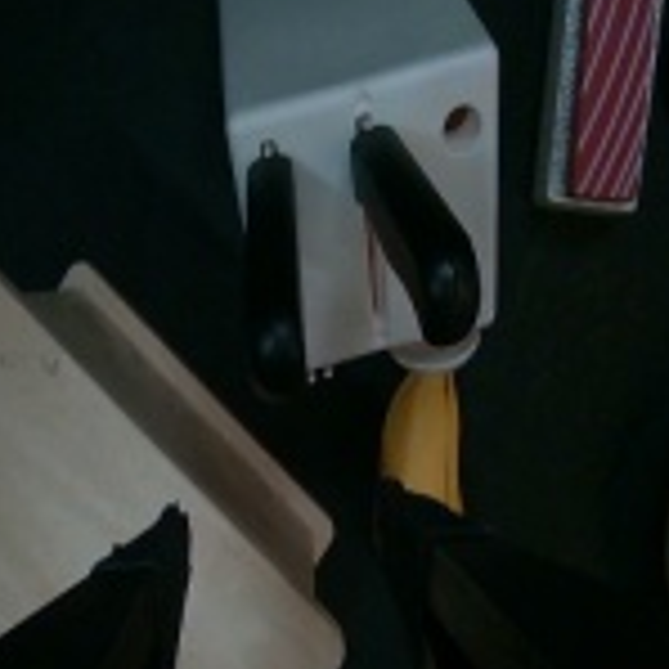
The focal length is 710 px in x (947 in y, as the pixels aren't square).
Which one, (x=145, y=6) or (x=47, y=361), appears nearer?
(x=47, y=361)

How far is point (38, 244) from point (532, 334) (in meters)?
0.224

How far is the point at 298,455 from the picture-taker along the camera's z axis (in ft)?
1.060

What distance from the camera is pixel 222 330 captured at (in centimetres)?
31.8

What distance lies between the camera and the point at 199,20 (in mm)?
310

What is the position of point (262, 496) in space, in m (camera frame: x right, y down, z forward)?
(-0.032, 0.053, 0.304)

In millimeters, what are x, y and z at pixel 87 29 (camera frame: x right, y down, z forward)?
(-108, -100, 308)

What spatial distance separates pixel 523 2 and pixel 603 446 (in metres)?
0.150

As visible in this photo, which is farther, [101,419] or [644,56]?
[644,56]

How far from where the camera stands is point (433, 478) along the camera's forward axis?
0.973ft

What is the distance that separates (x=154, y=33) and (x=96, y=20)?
26 millimetres

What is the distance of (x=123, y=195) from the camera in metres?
0.313

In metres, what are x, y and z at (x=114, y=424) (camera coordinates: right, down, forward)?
(-0.067, 0.020, 0.209)

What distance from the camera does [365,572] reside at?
32.8 centimetres

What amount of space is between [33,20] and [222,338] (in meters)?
0.133

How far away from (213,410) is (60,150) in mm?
111

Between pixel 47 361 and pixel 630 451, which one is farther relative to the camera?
pixel 630 451

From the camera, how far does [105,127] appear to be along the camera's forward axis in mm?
311

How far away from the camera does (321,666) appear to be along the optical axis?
215 mm

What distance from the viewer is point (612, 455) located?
328 mm

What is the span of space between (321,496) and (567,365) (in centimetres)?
11.9
